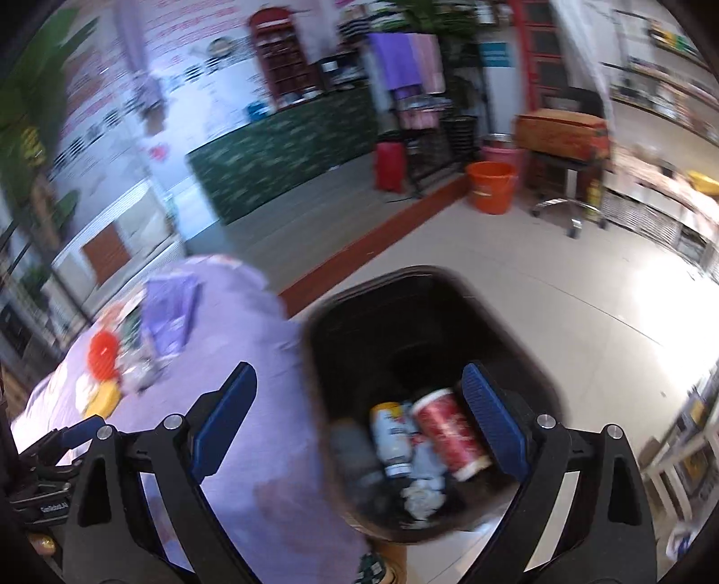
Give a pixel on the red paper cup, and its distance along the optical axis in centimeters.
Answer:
(450, 433), 38.3 centimeters

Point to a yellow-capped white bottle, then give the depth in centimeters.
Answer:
(392, 438), 42.1 centimeters

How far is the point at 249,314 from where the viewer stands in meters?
0.300

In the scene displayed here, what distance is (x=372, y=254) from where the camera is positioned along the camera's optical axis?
1.428 meters

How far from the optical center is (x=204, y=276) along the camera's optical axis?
1.366ft

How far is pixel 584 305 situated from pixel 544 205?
2.522 ft

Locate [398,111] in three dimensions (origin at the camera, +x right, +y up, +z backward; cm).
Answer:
(18.6, 92.5, -119.6)

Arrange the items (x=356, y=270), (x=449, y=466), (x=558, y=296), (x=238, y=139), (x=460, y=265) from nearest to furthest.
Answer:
1. (x=449, y=466)
2. (x=558, y=296)
3. (x=460, y=265)
4. (x=356, y=270)
5. (x=238, y=139)

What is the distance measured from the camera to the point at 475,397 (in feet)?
0.314

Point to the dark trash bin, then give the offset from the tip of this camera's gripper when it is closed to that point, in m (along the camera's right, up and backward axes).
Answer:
(442, 329), offset (0.112, -0.018, -0.246)

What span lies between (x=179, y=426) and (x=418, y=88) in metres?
1.669

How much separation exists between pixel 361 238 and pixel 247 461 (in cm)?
124.5

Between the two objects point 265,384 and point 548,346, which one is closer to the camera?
point 265,384

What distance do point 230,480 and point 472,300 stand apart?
29.3 cm

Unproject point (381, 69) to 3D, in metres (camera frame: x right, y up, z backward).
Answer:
(0.096, 1.077, -1.022)

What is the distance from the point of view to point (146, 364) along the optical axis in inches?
9.97

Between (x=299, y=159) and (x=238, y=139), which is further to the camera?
(x=299, y=159)

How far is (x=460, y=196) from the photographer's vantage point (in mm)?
1692

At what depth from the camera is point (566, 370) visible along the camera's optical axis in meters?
0.703

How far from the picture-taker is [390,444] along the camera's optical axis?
1.361ft
